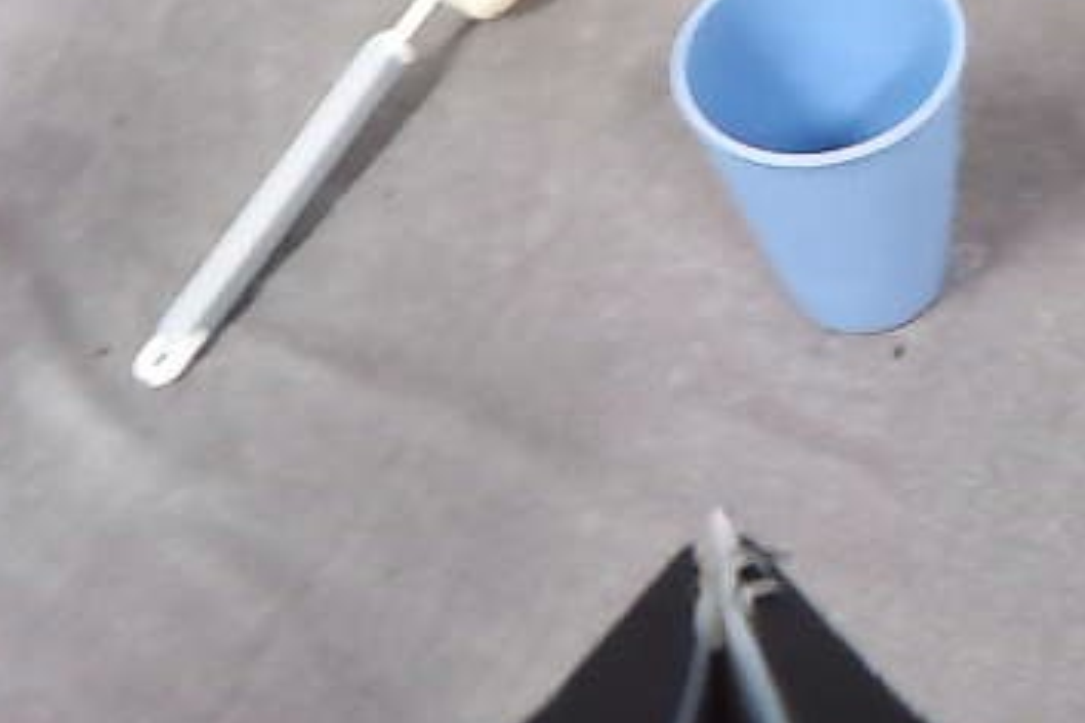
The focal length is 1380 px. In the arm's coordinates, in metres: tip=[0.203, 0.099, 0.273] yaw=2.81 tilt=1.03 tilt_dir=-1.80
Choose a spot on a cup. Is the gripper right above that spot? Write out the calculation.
Cup: pixel (816, 69)
Where the gripper would land: below the image
Error right in the image ≈ -0.001 m
Error up in the image ≈ 0.265 m
Image right, in the arm's axes = (cos(yaw), sin(yaw)) = (cos(2.81), sin(2.81)) = (-0.946, 0.326)
Image up, in the arm's axes = (-sin(yaw), cos(yaw)) = (-0.326, -0.946)
Move = error right * image right + error up * image up = -0.001 * (-0.946, 0.326) + 0.265 * (-0.326, -0.946) = (-0.085, -0.251) m
New position = tip + move = (0.203, 0.099) + (-0.085, -0.251) = (0.118, -0.152) m
Length of the move = sqrt((-0.085)^2 + (-0.251)^2) = 0.265 m
Lined up (within 0.02 m)? 0.265 >= 0.02, so no
